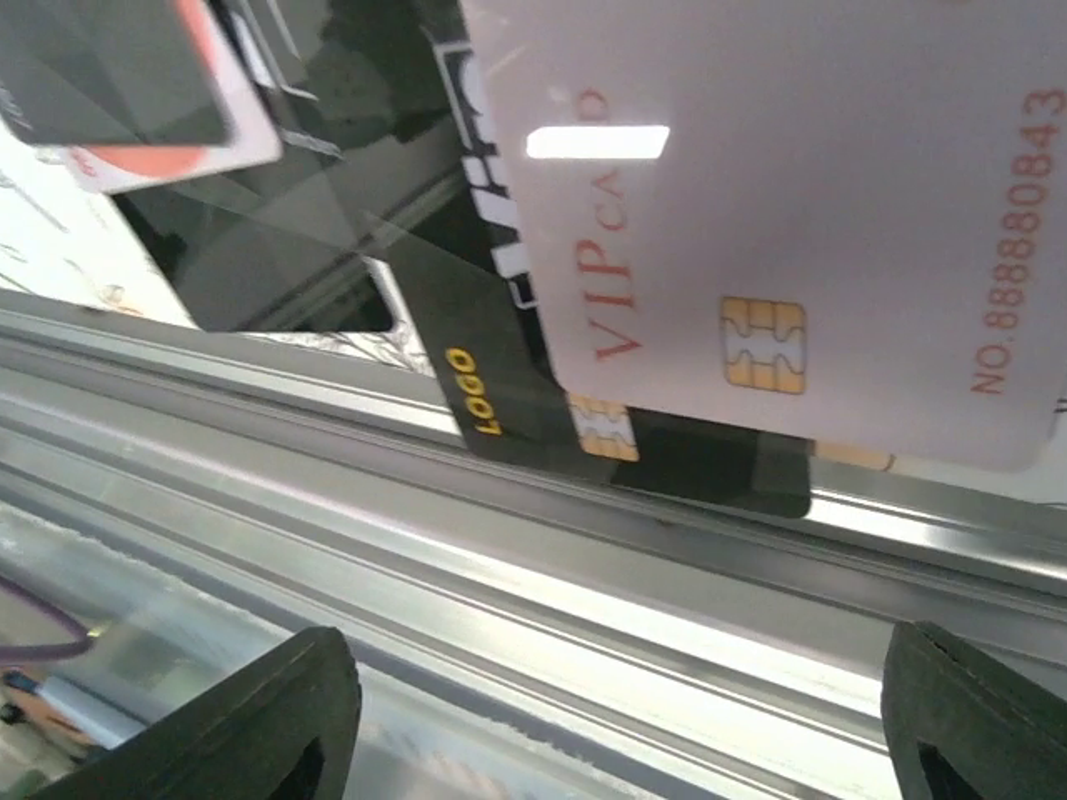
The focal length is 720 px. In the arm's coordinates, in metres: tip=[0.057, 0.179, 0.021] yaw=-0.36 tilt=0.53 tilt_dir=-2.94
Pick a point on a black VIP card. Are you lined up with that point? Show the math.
Black VIP card: pixel (92, 70)
Where the gripper would land: (685, 556)
Error right in the picture ≈ -0.089 m
Error up in the picture ≈ 0.061 m
Picture right, in the arm's axes = (cos(yaw), sin(yaw)) = (cos(-0.36), sin(-0.36)) = (0.936, -0.352)
Picture up, in the arm's axes = (-sin(yaw), cos(yaw)) = (0.352, 0.936)
Move = error right × picture right + error up × picture up = -0.089 × (0.936, -0.352) + 0.061 × (0.352, 0.936) = (-0.062, 0.088) m
Goal = tip + move = (0.057, 0.179) + (-0.062, 0.088) = (-0.005, 0.267) m
Length of the move = √((-0.062)² + 0.088²) = 0.108 m
Lined up (within 0.02 m)? 0.108 ≥ 0.02, so no
